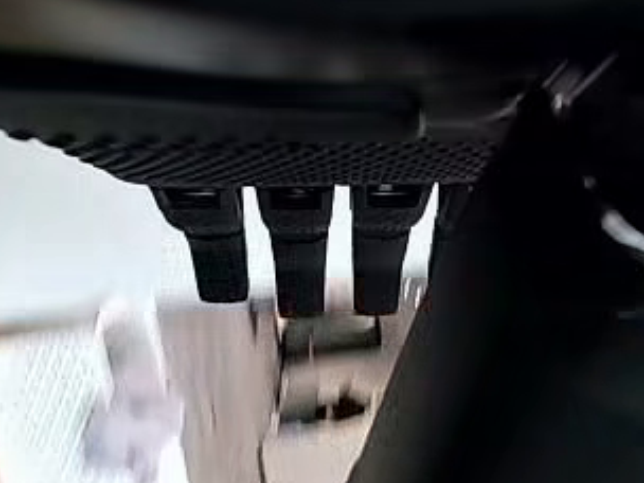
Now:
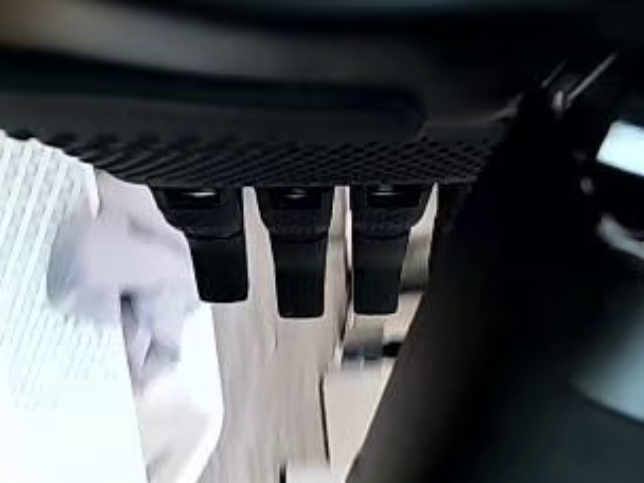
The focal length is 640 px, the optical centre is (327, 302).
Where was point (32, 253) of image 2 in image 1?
[66, 429]
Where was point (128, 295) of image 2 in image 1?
[132, 450]
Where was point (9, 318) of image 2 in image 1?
[44, 473]
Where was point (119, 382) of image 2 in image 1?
out of view
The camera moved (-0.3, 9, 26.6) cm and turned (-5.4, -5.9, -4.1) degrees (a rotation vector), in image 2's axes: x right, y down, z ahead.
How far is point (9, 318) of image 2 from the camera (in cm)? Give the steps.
In image 1: (44, 473)
Lens distortion: small
Corrected for the turn = (44, 473) rotated by (5.4, 5.9, 4.1) degrees = (115, 387)
Parallax in x = 115 − 9 = 106 px
Pixels from centre = 115 − 327 = -212 px
Depth = (focal length × move right − pixels from centre × move ahead) ÷ parallax = (640 × (-0.3) − (-212) × 26.6) ÷ 106 = (-192 − (-5639.2)) ÷ 106 = 5447.2 ÷ 106 = 51.4 cm
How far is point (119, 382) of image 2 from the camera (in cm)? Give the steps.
In image 1: out of view, so can't triangulate
Estimated depth ≈ 52.1 cm
